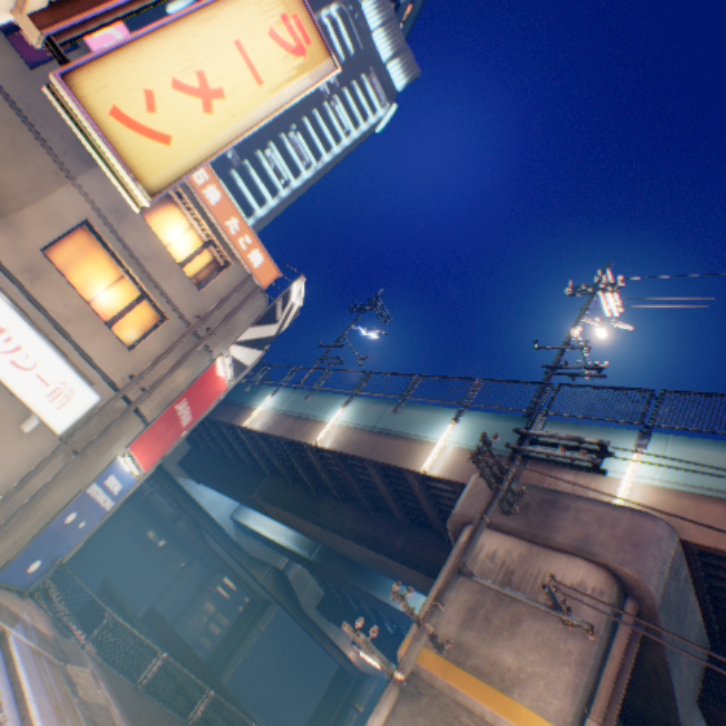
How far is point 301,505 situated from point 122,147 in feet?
61.8

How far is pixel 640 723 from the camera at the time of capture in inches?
465

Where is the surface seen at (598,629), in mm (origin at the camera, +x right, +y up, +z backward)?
(4010, -4593, -9211)

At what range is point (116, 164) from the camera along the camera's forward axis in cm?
453

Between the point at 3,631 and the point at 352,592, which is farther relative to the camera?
the point at 352,592

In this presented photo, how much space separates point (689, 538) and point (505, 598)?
12.0 ft

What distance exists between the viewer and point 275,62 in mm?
5715

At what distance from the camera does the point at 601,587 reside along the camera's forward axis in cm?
960

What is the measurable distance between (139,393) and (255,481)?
11159 mm

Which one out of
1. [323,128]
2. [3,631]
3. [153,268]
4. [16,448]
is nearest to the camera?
[3,631]

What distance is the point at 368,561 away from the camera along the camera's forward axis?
1947cm

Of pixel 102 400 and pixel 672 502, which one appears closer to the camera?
pixel 672 502

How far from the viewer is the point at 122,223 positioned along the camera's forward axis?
1399 cm

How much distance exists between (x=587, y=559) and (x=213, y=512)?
2646 cm

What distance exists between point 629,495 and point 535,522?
88.0 inches

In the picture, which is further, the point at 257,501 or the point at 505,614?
the point at 257,501

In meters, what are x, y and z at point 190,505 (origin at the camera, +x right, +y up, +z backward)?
(-11.49, -9.39, -32.02)

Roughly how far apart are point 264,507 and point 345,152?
4600cm

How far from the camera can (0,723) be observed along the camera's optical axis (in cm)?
789

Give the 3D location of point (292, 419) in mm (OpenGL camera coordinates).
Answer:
(-3013, -2310, -20437)

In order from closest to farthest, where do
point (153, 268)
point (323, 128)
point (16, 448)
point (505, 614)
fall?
1. point (505, 614)
2. point (16, 448)
3. point (153, 268)
4. point (323, 128)

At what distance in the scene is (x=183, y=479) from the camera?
3009 centimetres

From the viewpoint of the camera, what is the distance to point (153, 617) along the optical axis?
1105 inches
